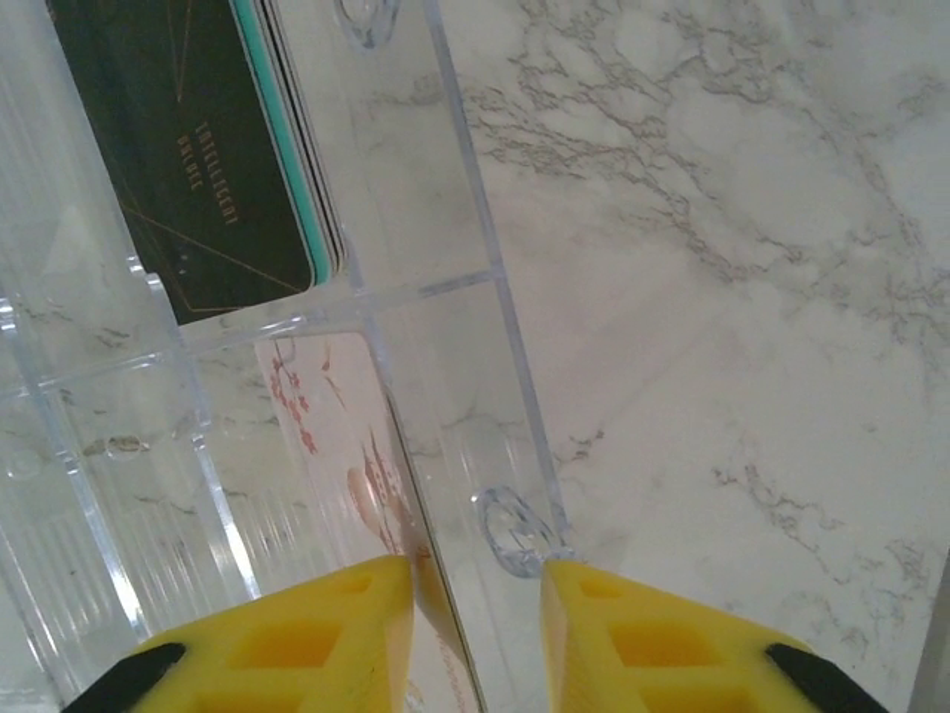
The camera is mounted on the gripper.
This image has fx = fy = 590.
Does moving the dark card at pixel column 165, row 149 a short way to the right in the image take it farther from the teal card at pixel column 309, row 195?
no
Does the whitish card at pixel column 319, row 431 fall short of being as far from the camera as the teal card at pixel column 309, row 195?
no
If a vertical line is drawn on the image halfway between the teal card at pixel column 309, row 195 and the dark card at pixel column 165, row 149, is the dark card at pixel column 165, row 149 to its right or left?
left
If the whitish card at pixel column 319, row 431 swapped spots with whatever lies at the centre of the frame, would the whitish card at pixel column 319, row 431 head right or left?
right
